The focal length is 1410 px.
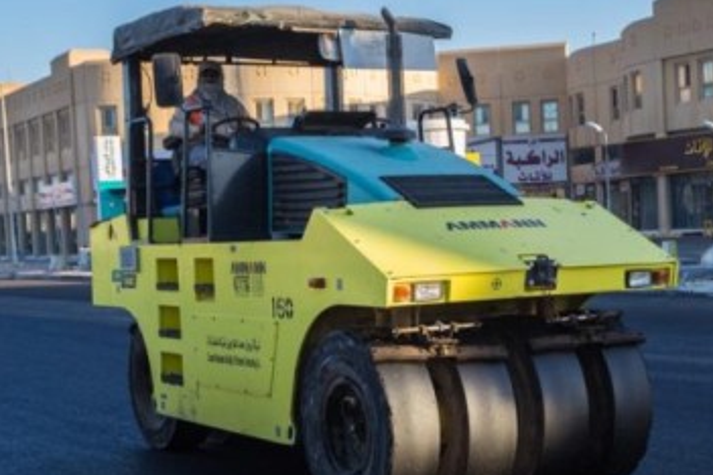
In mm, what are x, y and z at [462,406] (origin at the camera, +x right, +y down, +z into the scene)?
(503, 809, 6695)

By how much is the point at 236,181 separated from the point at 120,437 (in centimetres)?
309

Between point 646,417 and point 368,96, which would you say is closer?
point 646,417

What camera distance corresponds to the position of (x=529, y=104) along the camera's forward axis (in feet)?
228

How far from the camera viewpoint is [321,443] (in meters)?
7.04

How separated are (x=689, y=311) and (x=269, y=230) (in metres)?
15.1

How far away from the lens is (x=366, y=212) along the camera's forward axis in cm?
685

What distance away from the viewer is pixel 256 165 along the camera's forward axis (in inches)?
316

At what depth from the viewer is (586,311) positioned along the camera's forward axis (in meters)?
7.35

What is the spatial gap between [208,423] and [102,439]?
7.30 ft

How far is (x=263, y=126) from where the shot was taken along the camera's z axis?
853cm

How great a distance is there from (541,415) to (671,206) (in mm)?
53425

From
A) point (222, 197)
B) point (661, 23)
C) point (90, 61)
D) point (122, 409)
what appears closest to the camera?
point (222, 197)

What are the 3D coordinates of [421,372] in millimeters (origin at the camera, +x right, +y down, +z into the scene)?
(309, 643, 6709)

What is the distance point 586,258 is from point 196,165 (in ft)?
8.50

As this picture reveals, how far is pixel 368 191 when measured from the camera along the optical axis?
7.22m

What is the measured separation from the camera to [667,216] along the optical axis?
5879 centimetres

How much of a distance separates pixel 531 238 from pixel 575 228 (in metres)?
0.40

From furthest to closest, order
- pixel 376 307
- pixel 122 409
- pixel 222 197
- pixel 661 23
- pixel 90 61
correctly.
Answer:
1. pixel 90 61
2. pixel 661 23
3. pixel 122 409
4. pixel 222 197
5. pixel 376 307

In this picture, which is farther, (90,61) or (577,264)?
(90,61)

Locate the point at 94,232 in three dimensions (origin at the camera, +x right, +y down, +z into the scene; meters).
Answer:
(-1.84, -0.03, 10.21)

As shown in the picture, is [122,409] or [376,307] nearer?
[376,307]

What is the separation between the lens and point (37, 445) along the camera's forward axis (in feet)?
33.2
